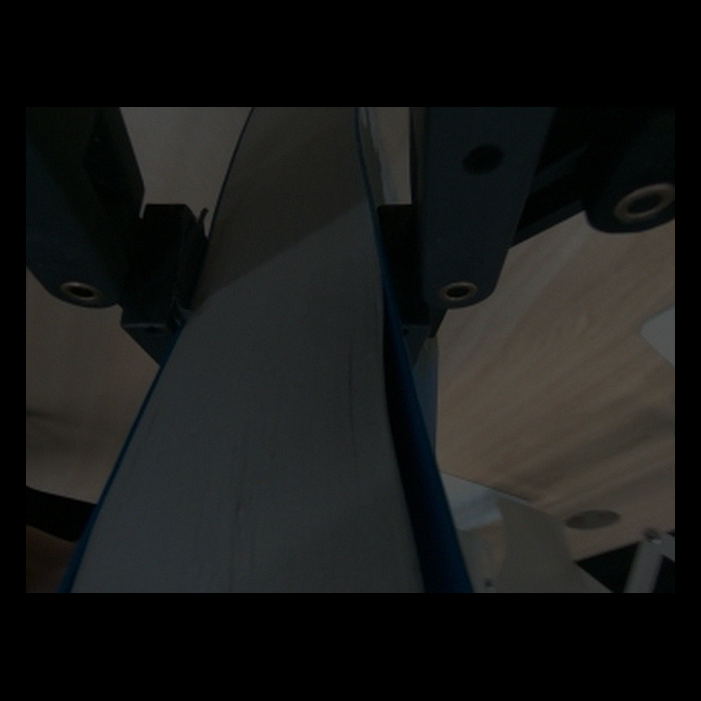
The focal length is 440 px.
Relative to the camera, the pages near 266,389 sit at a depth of 0.064 metres.
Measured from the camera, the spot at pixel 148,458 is 0.061 metres away.
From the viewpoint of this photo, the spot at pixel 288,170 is 0.094 metres away.
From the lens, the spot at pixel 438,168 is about 0.051 metres away.
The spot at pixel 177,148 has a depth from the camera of 0.178 metres.
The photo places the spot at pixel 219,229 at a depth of 0.090 metres.
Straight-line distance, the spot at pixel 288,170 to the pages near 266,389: 0.053 metres.
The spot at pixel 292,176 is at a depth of 0.092 metres.
